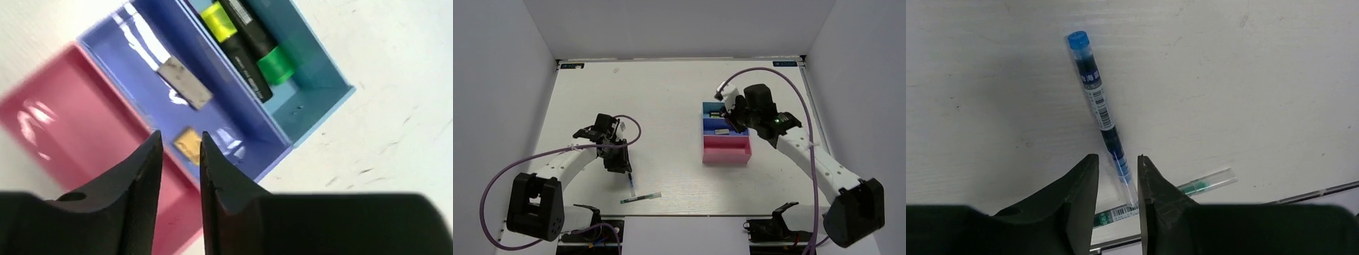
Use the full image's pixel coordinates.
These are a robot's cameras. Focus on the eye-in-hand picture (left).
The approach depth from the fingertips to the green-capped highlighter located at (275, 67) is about 0.140 meters.
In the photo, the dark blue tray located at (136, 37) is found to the left of the gripper.
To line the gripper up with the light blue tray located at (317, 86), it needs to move 0.123 meters right.
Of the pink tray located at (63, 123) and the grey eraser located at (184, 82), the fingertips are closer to the grey eraser.
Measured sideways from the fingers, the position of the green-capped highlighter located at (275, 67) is 0.083 meters right.
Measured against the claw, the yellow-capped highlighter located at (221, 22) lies right.
